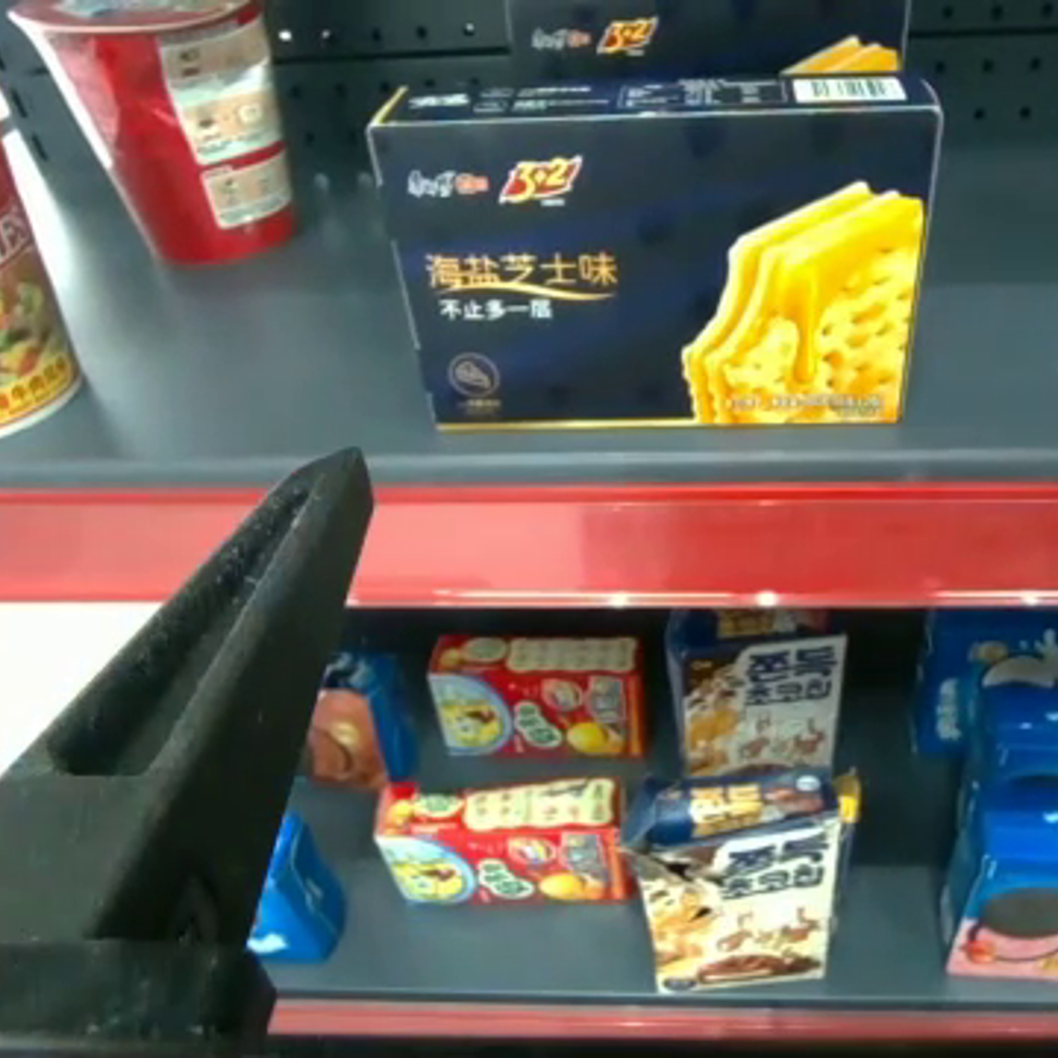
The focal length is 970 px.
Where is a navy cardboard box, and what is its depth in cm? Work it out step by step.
Location: (653, 251)
Opposite edges: (397, 256), (923, 248)
Apparent size = sqrt((923 - 397)**2 + (256 - 248)**2) = 526 px
Physical size ~ 16.1 cm
Distance = focal length * physical size / apparent size = 970 * 16.1 / 526 = 29.7 cm
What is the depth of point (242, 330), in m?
0.393
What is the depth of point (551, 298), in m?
0.304
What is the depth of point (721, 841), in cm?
49.8
